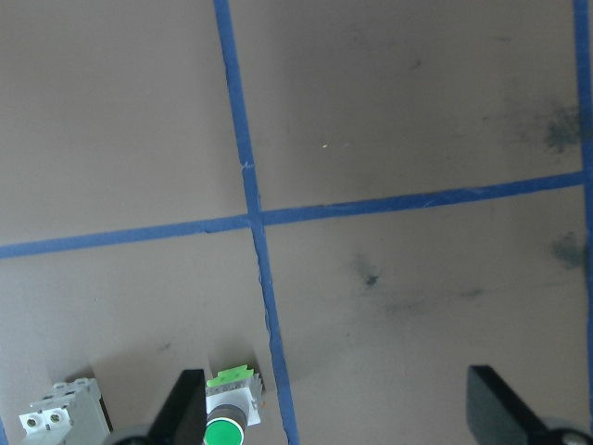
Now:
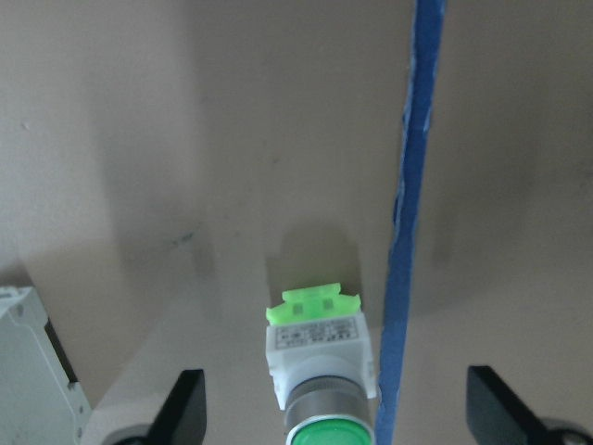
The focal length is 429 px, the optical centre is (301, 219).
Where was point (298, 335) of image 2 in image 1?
[217, 389]
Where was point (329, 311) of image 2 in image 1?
[235, 378]
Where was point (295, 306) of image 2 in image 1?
[222, 377]
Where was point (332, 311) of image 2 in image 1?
[237, 377]
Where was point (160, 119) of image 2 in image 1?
[152, 291]
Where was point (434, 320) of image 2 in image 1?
[304, 383]
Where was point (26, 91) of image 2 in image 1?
[97, 286]
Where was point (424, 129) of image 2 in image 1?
[269, 283]
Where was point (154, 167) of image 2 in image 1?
[150, 313]
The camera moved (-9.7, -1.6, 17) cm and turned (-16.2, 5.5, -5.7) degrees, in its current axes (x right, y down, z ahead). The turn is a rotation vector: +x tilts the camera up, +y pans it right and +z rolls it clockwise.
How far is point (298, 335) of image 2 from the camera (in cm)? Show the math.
Match in image 1: (217, 389)
Lens distortion: small
Corrected for the turn = (217, 389) rotated by (16.2, -5.5, 5.7) degrees = (170, 252)
Disparity in x = 170 − 298 = -128 px
Pixels from centre = 170 − 301 = -131 px
Depth = (focal length × move right − pixels from centre × move ahead) ÷ disparity = (429 × (-9.7) − (-131) × 17) ÷ (-128) = (-4161.3 − (-2227)) ÷ (-128) = -1934.3 ÷ (-128) = 15.1 cm
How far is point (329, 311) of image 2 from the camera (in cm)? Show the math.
Match in image 1: (235, 378)
Lens distortion: small
Corrected for the turn = (235, 378) rotated by (16.2, -5.5, 5.7) degrees = (188, 243)
Disparity in x = 188 − 329 = -141 px
Pixels from centre = 188 − 301 = -113 px
Depth = (focal length × move right − pixels from centre × move ahead) ÷ disparity = (429 × (-9.7) − (-113) × 17) ÷ (-141) = (-4161.3 − (-1921)) ÷ (-141) = -2240.3 ÷ (-141) = 15.9 cm
